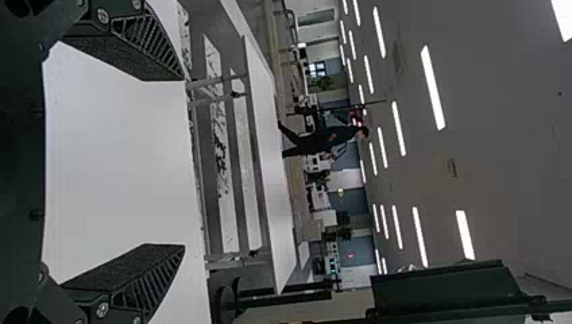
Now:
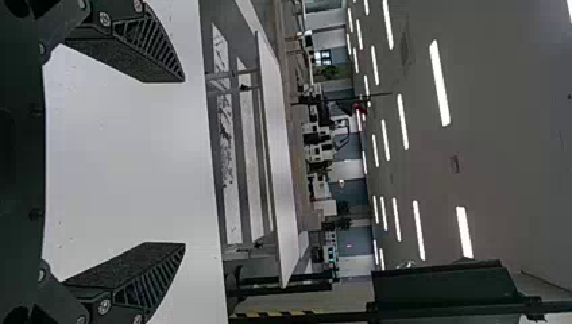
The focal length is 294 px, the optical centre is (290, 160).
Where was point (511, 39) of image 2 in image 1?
[500, 41]
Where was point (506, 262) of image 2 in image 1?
[507, 262]
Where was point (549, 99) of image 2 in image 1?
[541, 97]
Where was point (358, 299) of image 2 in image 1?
[359, 307]
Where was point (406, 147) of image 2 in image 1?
[403, 154]
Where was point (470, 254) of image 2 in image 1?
[471, 257]
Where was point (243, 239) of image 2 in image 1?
[240, 250]
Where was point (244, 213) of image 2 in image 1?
[241, 224]
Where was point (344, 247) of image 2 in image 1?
[346, 258]
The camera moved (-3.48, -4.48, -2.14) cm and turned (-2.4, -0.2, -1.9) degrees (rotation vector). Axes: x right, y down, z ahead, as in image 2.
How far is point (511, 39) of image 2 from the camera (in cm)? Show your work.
In image 1: (500, 41)
Lens distortion: small
Without the rotation = (500, 41) rotated by (2.4, 0.2, 1.9) degrees = (509, 33)
Parallax in y = 33 − 39 = -6 px, too small to triangulate
Depth ≈ 257.3 cm
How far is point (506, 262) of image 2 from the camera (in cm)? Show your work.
In image 1: (507, 262)
Lens distortion: small
Without the rotation = (507, 262) rotated by (2.4, 0.2, 1.9) degrees = (502, 256)
Parallax in y = 256 − 262 = -6 px, too small to triangulate
Depth ≈ 305.7 cm
